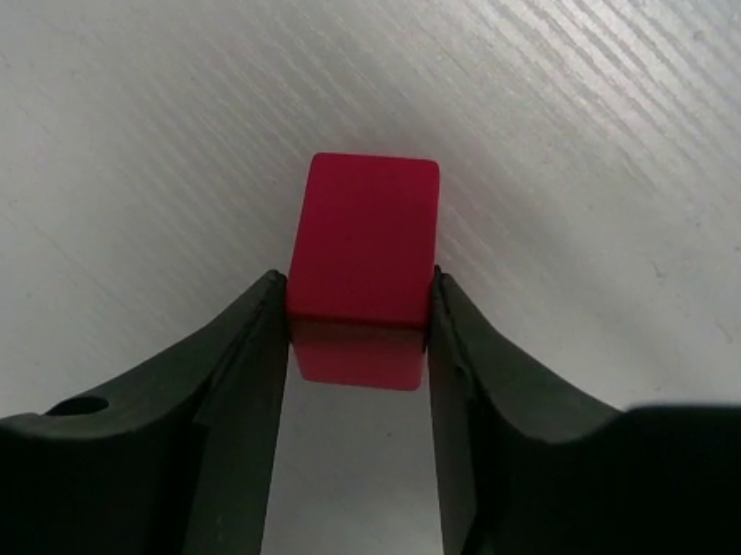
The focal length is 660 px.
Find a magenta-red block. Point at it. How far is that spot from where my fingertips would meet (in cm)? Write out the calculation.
Where the fingertips would meet: at (359, 289), depth ≈ 14.9 cm
Magenta-red block: at (362, 245), depth ≈ 14.0 cm
Ahead = object depth − fingertip depth = 14.0 − 14.9 = -0.9 cm
Right of the fingertips ≈ 0.1 cm
Down from the fingertips ≈ -1.0 cm
Straight-line distance = √(ahead² + right² + down²) = √((-0.9)² + 0.1² + (-1.0)²) = 1.3 cm
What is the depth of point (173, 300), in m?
0.17
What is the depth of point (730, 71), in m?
0.15
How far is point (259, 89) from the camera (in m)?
0.16
